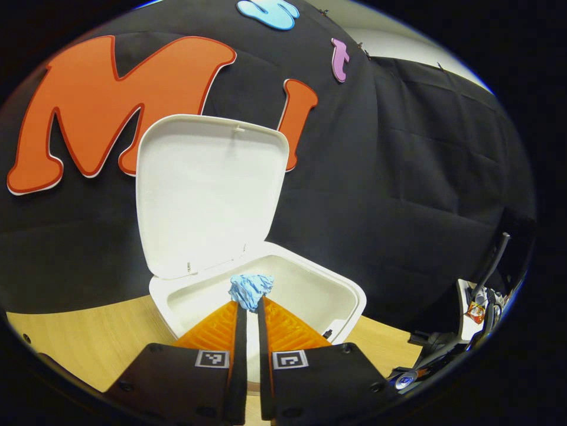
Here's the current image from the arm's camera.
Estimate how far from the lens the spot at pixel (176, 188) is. I'd say 16.8 cm.
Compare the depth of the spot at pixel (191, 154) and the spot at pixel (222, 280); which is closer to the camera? The nearer one is the spot at pixel (191, 154).
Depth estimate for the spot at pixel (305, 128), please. 52.4 cm, roughly.
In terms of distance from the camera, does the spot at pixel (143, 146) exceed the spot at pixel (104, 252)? No
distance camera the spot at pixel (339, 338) Depth: 15.0 cm.
